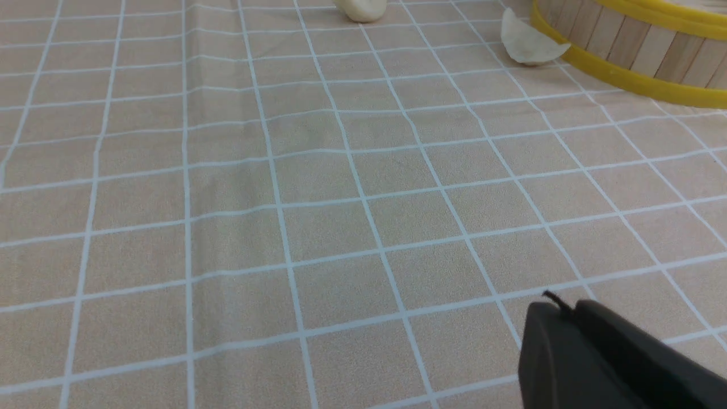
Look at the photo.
the spot at pixel column 211, row 90 depth value: 35.4 centimeters.
shallower of the spot at pixel column 199, row 297 and the spot at pixel column 131, row 136: The spot at pixel column 199, row 297.
distance from camera to the spot at pixel column 364, row 128: 33.9 centimeters.
depth to the spot at pixel column 628, row 264: 27.3 centimeters.
the spot at pixel column 234, row 253 depth (from camera): 25.9 centimeters.
the spot at pixel column 256, row 314 depth (from camera): 23.6 centimeters.
direct distance the spot at pixel column 628, row 264–the spot at pixel column 364, row 128: 17.6 centimeters.
